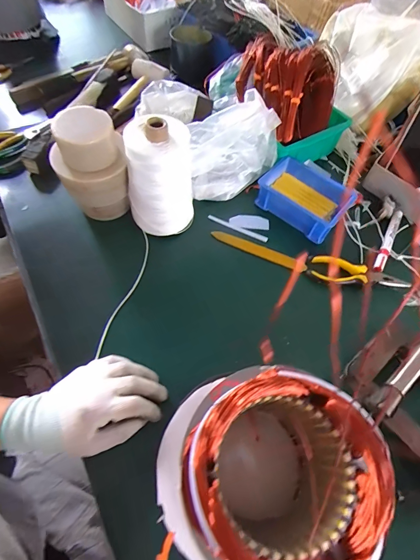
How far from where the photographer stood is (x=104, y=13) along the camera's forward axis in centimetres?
90.4

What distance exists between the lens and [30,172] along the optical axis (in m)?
0.573

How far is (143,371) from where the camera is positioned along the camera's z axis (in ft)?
1.262

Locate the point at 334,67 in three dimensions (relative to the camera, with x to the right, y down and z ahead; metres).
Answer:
(0.234, -0.400, 0.579)

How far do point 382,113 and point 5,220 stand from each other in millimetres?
733

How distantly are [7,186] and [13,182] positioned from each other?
0.014 meters

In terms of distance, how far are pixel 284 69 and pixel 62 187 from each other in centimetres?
45.0

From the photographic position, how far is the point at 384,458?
0.717 feet

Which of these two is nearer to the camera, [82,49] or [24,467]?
[24,467]

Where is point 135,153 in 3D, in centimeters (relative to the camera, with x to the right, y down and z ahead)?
(-9.7, -16.6, 40.3)

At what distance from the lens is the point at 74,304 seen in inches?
19.64

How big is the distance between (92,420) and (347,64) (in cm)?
71.9

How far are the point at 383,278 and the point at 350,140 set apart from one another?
31.9 cm

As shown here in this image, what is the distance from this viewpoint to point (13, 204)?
550mm

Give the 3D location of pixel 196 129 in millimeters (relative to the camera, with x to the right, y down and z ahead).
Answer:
(-19, -217, 442)

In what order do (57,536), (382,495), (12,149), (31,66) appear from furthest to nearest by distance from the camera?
1. (31,66)
2. (12,149)
3. (57,536)
4. (382,495)

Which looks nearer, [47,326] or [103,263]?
[47,326]

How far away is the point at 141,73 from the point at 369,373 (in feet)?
2.489

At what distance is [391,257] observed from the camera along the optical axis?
523 millimetres

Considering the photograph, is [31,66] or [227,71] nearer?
[227,71]

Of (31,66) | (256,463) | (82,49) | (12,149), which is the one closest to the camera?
(256,463)

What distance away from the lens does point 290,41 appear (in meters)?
0.673

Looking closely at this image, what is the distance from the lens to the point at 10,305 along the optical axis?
2.774ft
